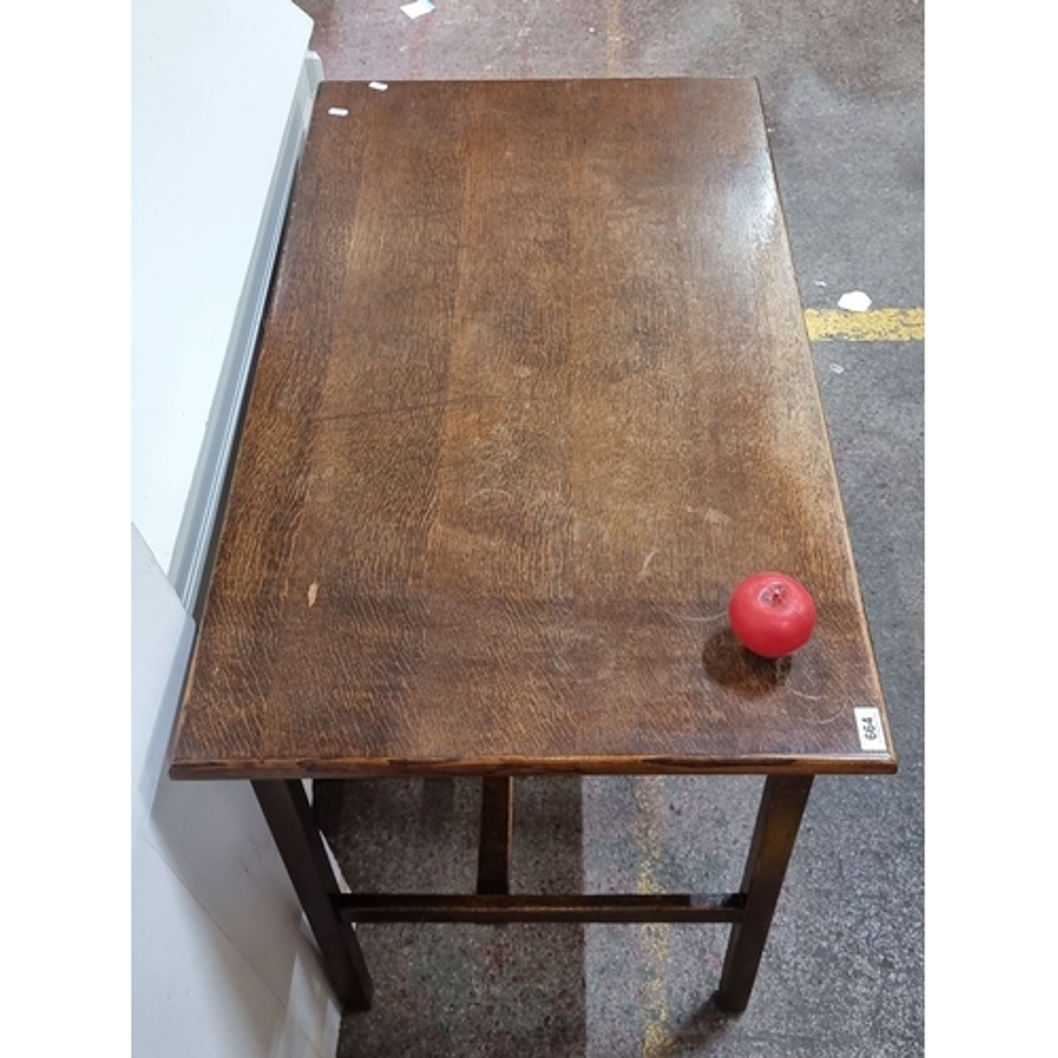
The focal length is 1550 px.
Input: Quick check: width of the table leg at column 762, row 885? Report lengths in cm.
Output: 4.3cm
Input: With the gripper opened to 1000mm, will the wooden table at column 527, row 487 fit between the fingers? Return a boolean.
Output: true
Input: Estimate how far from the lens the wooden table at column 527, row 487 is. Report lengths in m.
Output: 1.597m
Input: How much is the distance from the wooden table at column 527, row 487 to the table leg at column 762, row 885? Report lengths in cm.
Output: 53.0cm
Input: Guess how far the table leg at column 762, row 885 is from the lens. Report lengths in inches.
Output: 68.1in
